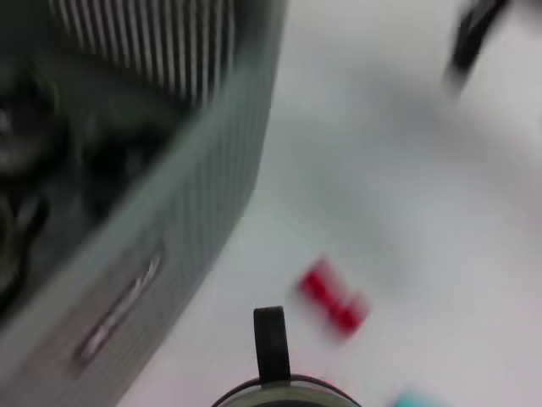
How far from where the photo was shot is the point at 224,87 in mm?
256

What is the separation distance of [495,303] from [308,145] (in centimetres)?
19.1

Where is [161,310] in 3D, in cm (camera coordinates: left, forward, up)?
(5.7, 28.6, -5.8)

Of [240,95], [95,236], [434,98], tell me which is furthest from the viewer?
[434,98]

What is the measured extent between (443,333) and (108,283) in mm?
248

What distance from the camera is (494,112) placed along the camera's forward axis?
19.72 inches

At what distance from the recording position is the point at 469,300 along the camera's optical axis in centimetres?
37.6

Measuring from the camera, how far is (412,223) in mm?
410

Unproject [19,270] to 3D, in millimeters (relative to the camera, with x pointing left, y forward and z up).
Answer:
(158, 335, -41)

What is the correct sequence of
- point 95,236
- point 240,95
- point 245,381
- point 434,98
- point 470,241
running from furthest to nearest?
point 434,98, point 470,241, point 245,381, point 240,95, point 95,236

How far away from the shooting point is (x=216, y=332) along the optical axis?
33.5 centimetres

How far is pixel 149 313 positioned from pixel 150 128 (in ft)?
0.634

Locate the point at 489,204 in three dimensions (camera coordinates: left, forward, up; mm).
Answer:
(-187, 432, 1)

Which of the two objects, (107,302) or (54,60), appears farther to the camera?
(54,60)

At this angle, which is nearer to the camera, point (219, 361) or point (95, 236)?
point (95, 236)

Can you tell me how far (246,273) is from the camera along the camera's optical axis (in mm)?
364

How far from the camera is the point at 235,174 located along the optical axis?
297mm

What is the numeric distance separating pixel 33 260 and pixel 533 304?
0.353 meters

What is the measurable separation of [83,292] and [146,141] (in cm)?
24.5

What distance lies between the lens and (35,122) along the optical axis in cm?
39.3

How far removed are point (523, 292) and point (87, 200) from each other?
1.074 ft

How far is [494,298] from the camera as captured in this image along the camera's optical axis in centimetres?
38.0

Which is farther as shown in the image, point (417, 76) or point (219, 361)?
point (417, 76)
